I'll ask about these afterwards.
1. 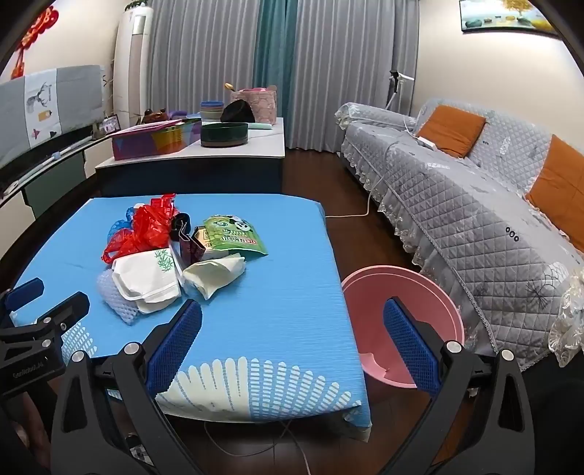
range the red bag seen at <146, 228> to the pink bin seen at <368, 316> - 0.467 meters.
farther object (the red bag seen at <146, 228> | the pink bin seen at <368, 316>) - The pink bin.
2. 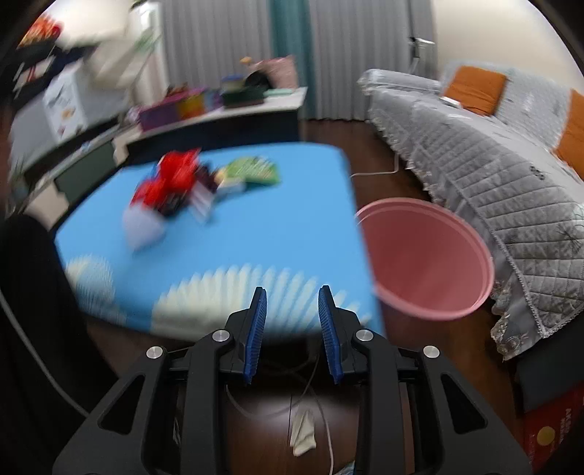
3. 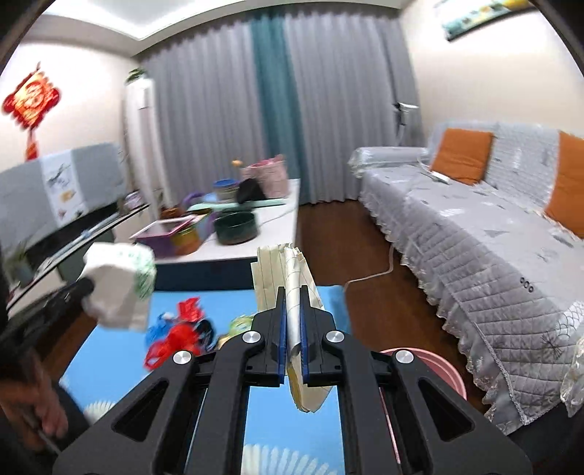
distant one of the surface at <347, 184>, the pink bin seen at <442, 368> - The surface at <347, 184>.
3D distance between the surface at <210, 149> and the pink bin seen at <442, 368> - 2.553 meters.
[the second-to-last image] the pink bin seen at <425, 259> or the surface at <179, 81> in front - The pink bin seen at <425, 259>.
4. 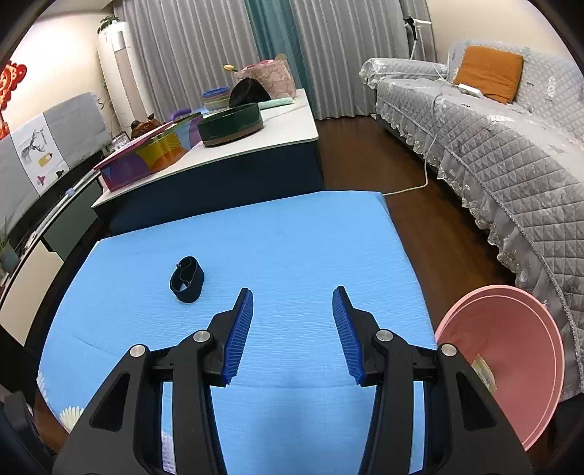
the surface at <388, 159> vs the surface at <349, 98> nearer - The surface at <388, 159>.
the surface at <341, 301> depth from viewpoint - 0.104 meters.
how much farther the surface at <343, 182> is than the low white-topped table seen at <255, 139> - 0.632 meters.
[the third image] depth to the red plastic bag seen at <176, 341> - 0.355 meters.
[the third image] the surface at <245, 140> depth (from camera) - 2.169 meters.
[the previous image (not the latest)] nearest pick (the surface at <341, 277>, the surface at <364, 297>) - The surface at <364, 297>.
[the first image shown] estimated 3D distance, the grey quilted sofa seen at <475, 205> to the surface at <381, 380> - 0.537 meters.
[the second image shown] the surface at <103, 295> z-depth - 0.215 meters.
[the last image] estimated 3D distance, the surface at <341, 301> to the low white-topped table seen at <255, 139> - 0.372 meters.
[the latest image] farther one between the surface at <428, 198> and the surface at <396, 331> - The surface at <428, 198>.
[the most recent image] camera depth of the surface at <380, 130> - 1.514 meters.
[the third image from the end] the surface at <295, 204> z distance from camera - 0.324 meters.
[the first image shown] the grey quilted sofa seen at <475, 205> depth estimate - 0.464 meters.
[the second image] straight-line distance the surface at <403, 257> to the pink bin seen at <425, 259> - 0.050 meters.
